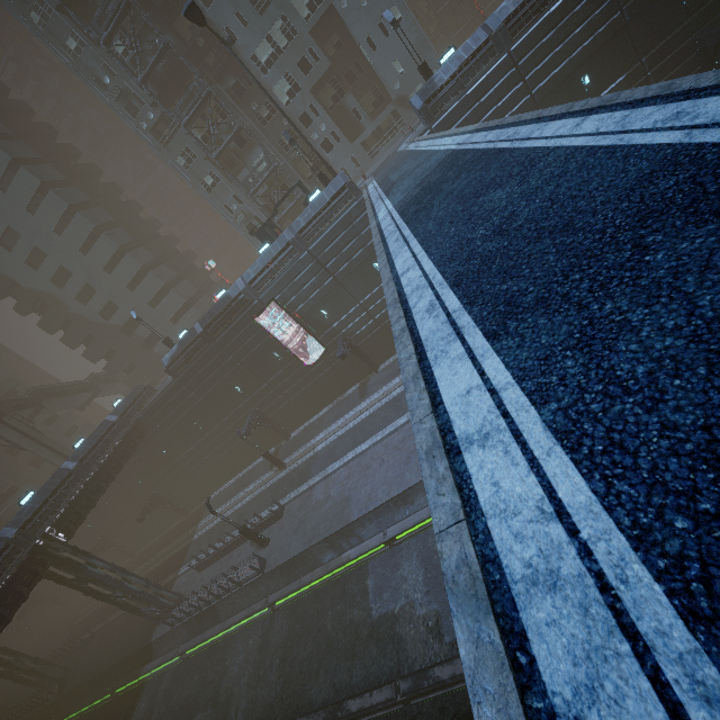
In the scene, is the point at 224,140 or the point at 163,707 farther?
the point at 224,140

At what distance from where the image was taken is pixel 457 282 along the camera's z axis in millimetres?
5371

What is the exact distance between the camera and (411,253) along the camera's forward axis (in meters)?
7.95

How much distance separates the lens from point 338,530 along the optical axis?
73.9 feet

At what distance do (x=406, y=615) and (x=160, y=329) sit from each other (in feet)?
146

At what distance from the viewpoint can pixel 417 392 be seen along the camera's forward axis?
13.6ft

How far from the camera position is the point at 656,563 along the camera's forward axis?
1.76 meters

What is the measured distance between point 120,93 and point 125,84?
3.04ft

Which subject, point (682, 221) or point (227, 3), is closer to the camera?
point (682, 221)

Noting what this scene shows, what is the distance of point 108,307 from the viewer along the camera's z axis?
1794 inches

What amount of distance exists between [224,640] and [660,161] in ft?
107

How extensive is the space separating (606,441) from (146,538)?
57.2m

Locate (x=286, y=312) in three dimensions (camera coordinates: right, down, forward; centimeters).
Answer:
(-620, -403, 3031)

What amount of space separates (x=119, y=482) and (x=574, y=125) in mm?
49730

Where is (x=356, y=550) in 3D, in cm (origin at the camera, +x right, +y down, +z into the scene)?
(-23, 1102, 2080)

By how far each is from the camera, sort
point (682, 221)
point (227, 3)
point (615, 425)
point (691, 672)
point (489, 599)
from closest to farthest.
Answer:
point (691, 672), point (489, 599), point (615, 425), point (682, 221), point (227, 3)

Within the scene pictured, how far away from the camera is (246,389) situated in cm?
3497

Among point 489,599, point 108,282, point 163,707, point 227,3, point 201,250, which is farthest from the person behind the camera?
point 201,250

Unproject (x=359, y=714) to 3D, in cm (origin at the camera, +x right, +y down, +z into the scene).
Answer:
(-2, 1450, 1470)

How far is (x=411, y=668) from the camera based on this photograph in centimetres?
1516

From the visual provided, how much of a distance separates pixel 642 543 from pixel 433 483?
148cm

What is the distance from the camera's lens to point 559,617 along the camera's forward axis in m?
1.89
